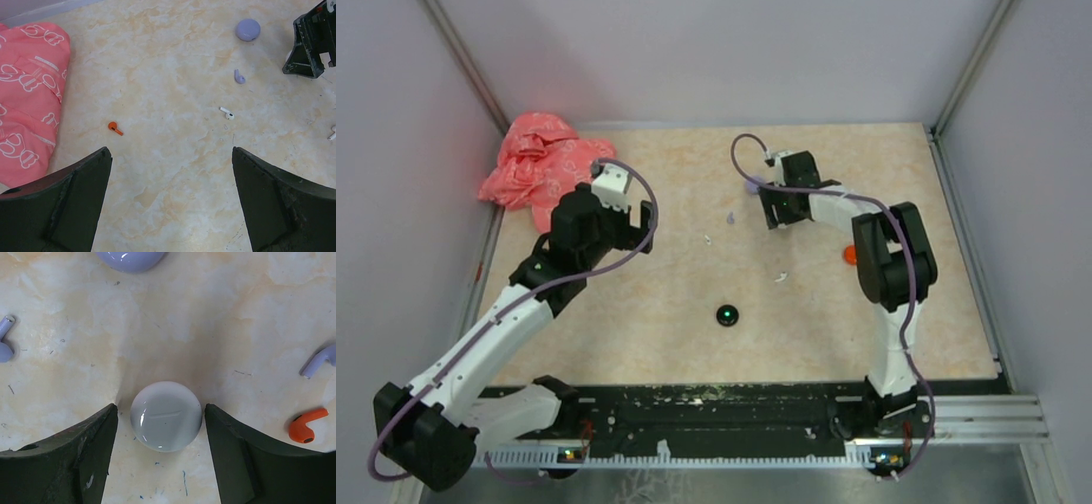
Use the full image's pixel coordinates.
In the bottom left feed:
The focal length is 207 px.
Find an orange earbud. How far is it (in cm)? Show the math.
Pixel: (304, 426)
Endpoints: (296, 441), (314, 409)
Size in the image = √((314 − 296)² + (441 − 409)²) = 37 px
Actual size ≈ 2.7 cm
Depth = focal length × actual size ÷ size in the image = 207 × 2.7 ÷ 37 = 15.1 cm
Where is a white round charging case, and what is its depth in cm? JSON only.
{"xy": [166, 415], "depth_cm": 13.5}
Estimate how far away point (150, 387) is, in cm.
13.7
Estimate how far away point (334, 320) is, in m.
0.14
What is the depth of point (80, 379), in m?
0.15
